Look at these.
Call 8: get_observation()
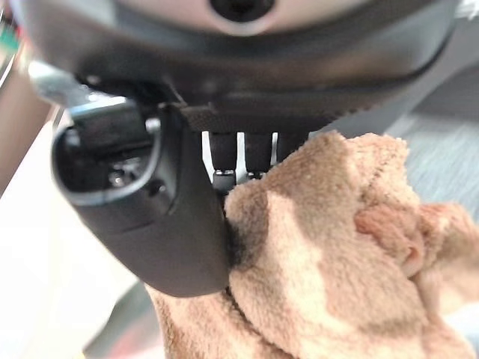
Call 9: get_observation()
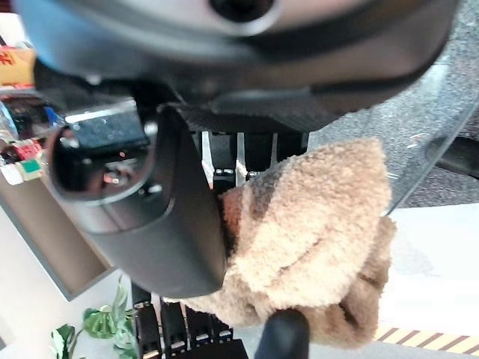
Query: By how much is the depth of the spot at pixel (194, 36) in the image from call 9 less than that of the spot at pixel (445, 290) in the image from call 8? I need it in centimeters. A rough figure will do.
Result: 4 centimetres
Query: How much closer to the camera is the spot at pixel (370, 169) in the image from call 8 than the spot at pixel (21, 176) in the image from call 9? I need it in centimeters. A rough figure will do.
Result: 34 centimetres
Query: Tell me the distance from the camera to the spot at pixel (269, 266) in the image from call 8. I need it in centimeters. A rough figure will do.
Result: approximately 8 centimetres
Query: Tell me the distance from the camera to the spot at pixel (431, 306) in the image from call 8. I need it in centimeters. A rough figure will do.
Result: approximately 8 centimetres
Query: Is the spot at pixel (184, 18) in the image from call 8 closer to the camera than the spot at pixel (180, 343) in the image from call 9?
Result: yes
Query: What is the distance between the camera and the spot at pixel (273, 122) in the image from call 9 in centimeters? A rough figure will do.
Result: approximately 8 centimetres
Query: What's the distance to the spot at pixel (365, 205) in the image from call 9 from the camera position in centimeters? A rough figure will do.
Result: approximately 8 centimetres
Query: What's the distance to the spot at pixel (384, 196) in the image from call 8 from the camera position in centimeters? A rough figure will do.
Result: approximately 7 centimetres
